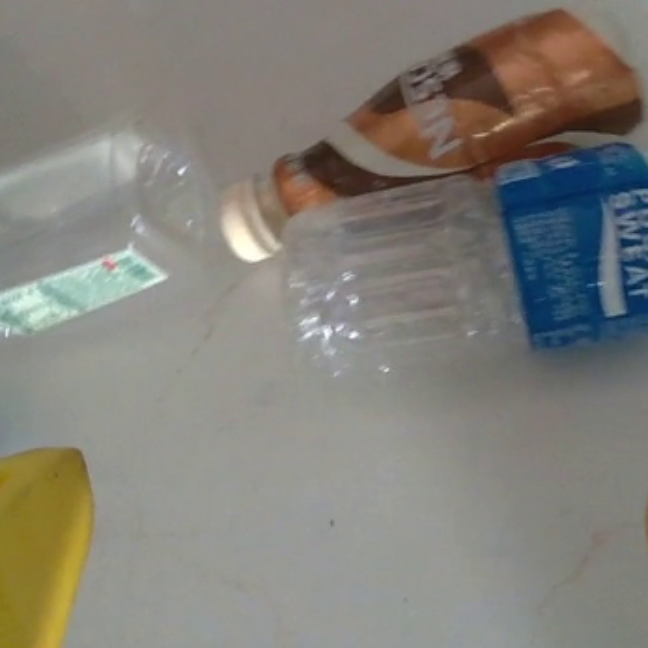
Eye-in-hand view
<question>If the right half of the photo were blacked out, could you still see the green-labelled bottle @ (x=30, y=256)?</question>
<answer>Yes.</answer>
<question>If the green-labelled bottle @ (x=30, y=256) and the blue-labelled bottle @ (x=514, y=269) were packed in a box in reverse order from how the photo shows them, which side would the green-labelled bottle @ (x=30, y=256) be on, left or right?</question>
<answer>Right.</answer>
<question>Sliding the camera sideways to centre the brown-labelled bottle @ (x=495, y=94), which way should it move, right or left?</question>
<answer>Right.</answer>
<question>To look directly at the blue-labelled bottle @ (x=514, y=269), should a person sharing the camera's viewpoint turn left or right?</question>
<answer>Right.</answer>
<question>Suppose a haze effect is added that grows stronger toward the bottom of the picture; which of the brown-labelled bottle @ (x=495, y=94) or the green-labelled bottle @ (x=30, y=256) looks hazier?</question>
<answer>The green-labelled bottle.</answer>
